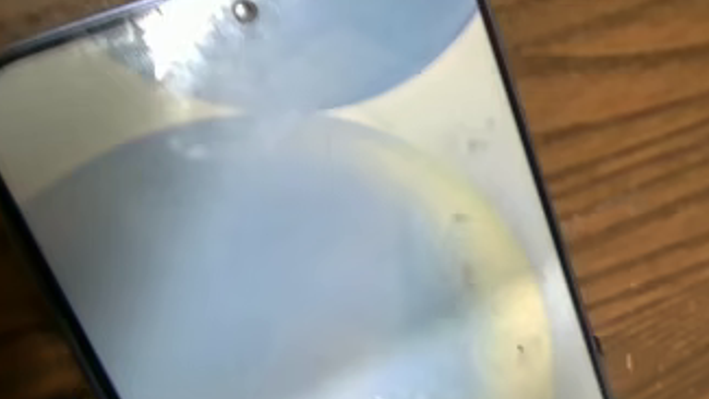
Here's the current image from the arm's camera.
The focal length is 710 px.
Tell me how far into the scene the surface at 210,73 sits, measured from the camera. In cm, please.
approx. 10.1 cm
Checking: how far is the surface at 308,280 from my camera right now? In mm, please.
approx. 111 mm
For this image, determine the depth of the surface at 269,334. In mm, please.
approx. 109 mm
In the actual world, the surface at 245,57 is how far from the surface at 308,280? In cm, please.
approx. 3.5 cm
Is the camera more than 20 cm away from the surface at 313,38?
no
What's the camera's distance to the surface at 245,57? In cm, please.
approx. 10.3 cm
